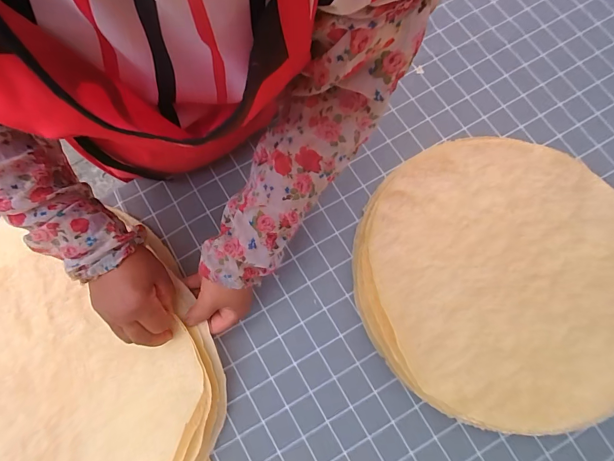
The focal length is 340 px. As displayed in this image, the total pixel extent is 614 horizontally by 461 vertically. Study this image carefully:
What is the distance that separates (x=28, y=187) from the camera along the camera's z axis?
0.981 feet

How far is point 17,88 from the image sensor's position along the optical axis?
0.634 ft

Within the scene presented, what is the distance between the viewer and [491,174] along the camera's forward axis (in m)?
0.486

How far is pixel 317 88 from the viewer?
0.281m

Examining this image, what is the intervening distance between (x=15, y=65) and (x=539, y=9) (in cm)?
69.9

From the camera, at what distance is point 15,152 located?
293 mm

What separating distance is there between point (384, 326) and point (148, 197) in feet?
1.201

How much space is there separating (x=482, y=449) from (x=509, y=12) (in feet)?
2.067

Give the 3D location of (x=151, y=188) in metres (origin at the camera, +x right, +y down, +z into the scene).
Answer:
(-0.227, -0.061, 0.488)

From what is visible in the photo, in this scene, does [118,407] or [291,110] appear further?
[118,407]

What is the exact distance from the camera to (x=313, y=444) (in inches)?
16.80

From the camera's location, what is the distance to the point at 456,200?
47.3 cm

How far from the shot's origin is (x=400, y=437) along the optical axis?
17.07 inches

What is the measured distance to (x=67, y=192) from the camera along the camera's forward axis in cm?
31.9

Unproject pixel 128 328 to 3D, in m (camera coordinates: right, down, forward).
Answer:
(-0.190, 0.104, 0.355)

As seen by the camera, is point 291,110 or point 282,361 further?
point 282,361

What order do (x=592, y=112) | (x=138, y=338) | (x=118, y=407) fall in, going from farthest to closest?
(x=592, y=112) → (x=118, y=407) → (x=138, y=338)

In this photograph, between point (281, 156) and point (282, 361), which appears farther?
point (282, 361)

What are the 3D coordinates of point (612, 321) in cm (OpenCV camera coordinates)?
(38.1, 11.4, 45.4)

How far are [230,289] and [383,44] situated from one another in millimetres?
271

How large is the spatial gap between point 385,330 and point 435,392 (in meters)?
0.093

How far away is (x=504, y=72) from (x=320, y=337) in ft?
1.549

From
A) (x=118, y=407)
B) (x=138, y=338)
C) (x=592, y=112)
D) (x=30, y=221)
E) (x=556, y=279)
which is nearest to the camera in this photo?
(x=30, y=221)
